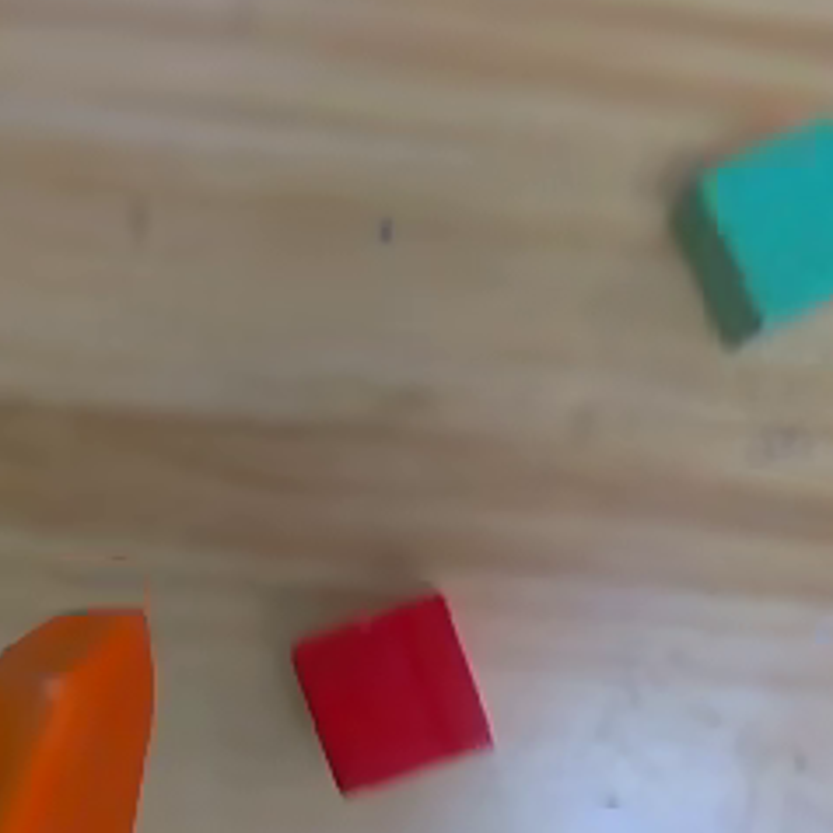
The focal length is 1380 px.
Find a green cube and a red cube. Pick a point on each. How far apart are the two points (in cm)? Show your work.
Green cube: pixel (778, 229), depth ≈ 34.1 cm
Red cube: pixel (390, 684), depth ≈ 33.3 cm
Offset across the image ≈ 14.7 cm
Depth offset = 34.1 − 33.3 = 0.8 cm
Straight-line distance = √(offset across the image² + depth offset²) = √(14.7² + 0.8²) = 14.7 cm
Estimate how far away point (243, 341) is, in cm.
37.3
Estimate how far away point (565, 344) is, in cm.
37.7
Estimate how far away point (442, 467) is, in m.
0.375
